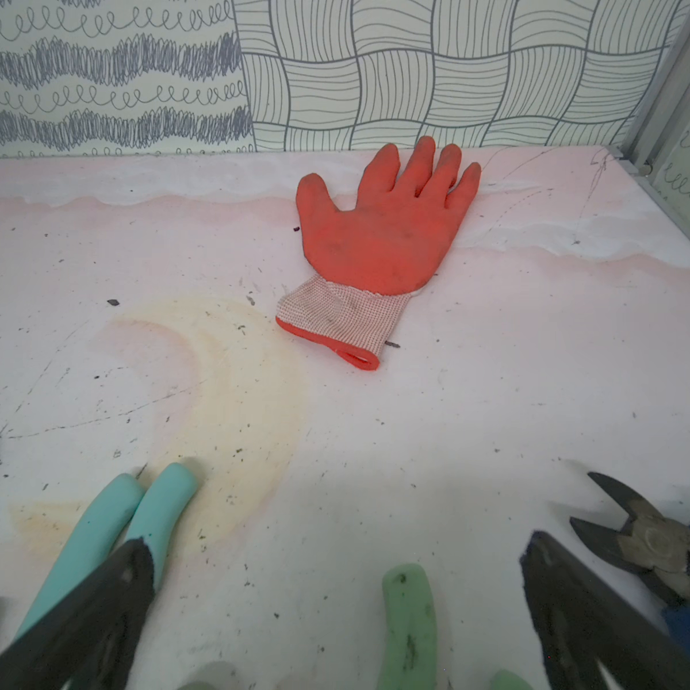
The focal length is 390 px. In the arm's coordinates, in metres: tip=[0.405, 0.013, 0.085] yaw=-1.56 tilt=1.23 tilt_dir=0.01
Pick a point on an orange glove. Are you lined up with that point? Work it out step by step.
Orange glove: at (376, 250)
Spot straight below the gripper: (334, 619)
Gap right in the image: about 0.027 m
Gap up in the image: about 0.179 m
Image right, in the arm's axes = (cos(yaw), sin(yaw)) = (cos(-1.56), sin(-1.56)) = (0.011, -1.000)
Image up, in the arm's axes = (-sin(yaw), cos(yaw)) = (1.000, 0.011)
Move = gap right * image right + gap up * image up = 0.027 * (0.011, -1.000) + 0.179 * (1.000, 0.011) = (0.179, -0.025) m
Target = tip + move = (0.405, 0.013) + (0.179, -0.025) = (0.584, -0.012) m
Length of the move = sqrt(0.179^2 + (-0.025)^2) = 0.181 m
Lined up (within 0.02 m)? 0.181 >= 0.02, so no
